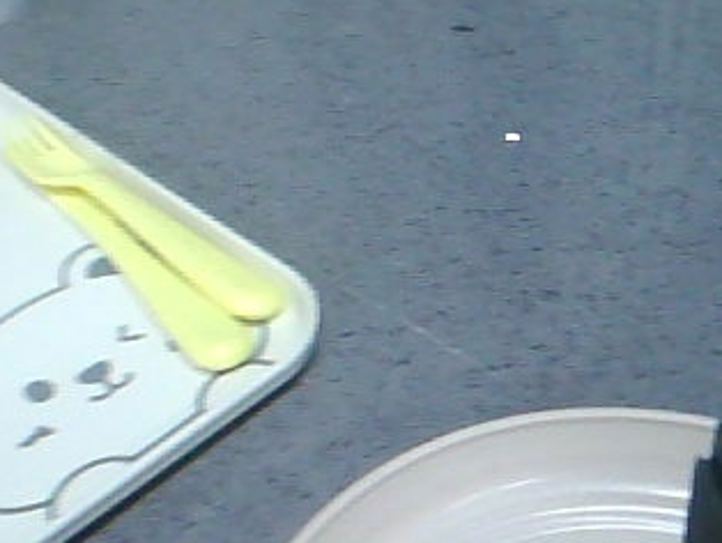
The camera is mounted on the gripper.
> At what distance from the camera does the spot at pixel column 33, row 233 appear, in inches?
16.5 inches.
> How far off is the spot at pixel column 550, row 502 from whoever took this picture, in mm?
303 millimetres.
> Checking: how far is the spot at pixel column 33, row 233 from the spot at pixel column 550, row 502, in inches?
8.7 inches.
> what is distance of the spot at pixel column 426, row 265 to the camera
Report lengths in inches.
15.7 inches.
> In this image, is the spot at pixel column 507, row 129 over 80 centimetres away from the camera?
No.
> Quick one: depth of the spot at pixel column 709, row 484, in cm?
10.4 centimetres.
